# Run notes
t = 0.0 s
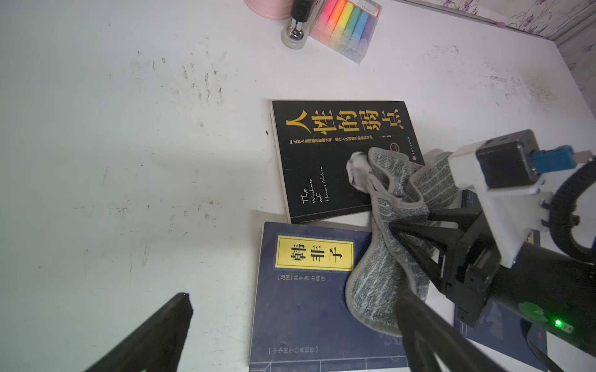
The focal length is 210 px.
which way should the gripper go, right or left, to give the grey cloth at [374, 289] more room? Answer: left
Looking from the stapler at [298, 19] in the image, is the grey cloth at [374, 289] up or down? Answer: down
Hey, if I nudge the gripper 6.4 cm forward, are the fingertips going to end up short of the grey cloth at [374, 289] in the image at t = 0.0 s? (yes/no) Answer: Yes
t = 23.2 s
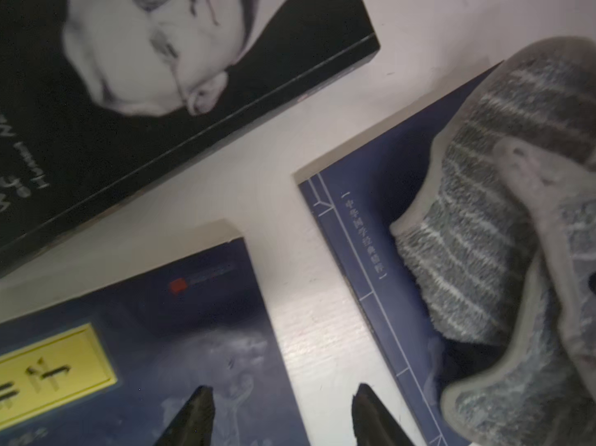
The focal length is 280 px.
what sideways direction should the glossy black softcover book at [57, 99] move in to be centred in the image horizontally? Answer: right
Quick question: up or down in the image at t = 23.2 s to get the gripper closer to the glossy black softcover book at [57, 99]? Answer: up
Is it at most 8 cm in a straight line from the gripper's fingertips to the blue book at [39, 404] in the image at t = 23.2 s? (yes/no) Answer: No
